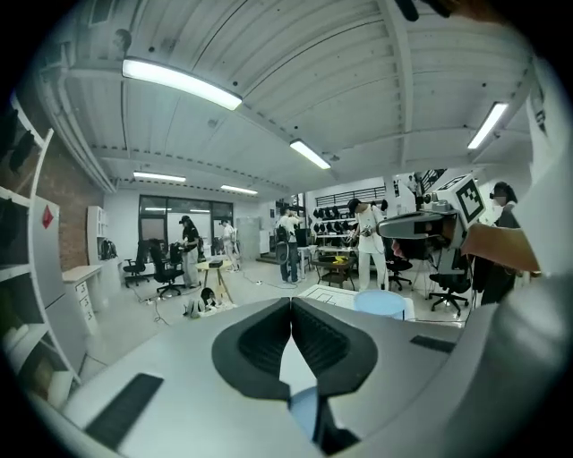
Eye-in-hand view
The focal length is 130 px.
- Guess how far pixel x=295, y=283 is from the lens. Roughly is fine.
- About 3.0m
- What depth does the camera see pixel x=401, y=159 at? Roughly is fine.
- About 2.4m
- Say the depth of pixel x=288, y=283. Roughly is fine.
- About 3.0m
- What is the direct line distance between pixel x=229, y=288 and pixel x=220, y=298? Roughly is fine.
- About 0.5m
